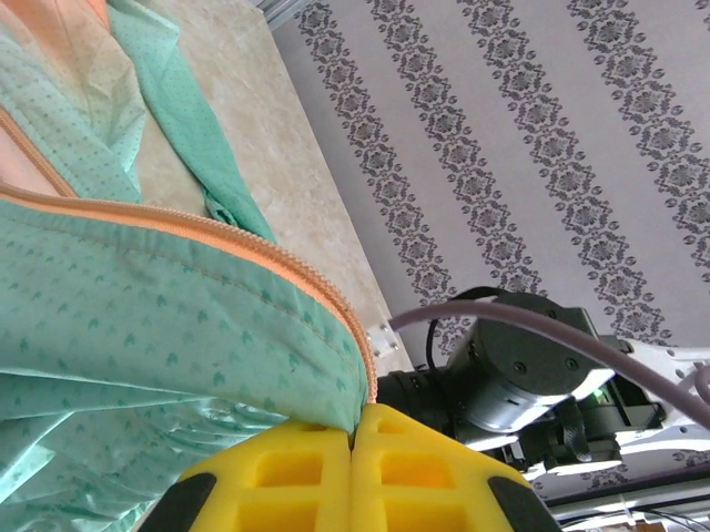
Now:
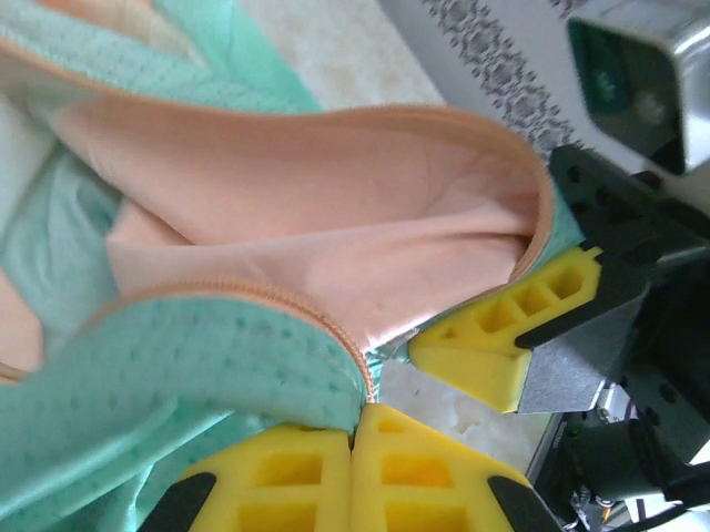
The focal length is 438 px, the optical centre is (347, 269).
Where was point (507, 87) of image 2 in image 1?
[379, 170]
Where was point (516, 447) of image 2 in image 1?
hidden
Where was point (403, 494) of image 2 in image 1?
on the gripper
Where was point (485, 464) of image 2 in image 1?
on the gripper
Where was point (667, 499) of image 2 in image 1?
hidden
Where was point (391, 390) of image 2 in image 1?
hidden
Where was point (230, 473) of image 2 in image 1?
on the gripper
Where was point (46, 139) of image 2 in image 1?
out of view
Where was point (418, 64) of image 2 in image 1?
[313, 134]
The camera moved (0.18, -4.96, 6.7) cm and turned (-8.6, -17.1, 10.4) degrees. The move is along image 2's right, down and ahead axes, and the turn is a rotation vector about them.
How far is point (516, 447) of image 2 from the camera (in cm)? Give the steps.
In image 1: hidden, so can't triangulate
Depth by eye ≈ 37.0 cm
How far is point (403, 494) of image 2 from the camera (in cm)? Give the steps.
In image 1: it moves with the camera, so can't triangulate
Depth by eye ≈ 6.0 cm
